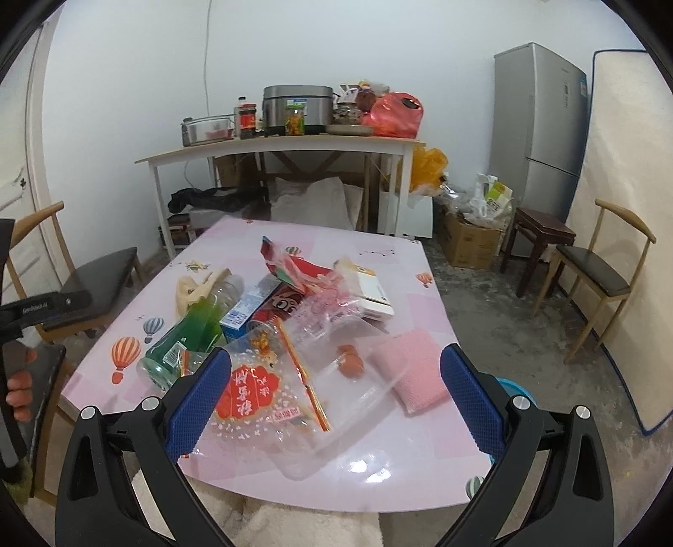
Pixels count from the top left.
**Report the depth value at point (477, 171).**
6.1ft

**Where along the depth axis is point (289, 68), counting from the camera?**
5.3ft

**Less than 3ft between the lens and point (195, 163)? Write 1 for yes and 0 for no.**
0

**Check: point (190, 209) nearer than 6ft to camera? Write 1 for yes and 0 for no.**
1

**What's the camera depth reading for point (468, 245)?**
4.6ft

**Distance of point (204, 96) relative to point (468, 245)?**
8.3ft

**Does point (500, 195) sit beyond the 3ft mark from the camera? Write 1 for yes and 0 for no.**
1

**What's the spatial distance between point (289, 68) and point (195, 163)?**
3.7ft

